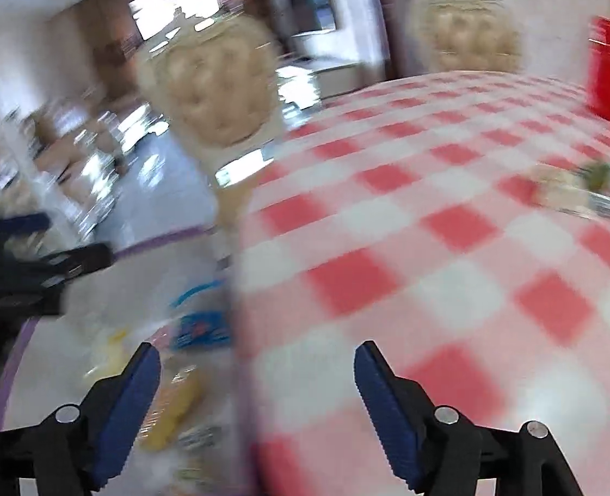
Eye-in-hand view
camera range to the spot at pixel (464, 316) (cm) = 20.3
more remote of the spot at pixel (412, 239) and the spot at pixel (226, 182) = spot at pixel (226, 182)
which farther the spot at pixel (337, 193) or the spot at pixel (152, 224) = spot at pixel (152, 224)
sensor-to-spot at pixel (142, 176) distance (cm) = 285.6
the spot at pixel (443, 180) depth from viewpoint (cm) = 34.2
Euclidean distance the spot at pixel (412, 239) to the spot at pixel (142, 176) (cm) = 311.8
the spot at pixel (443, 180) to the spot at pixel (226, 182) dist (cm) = 86.3
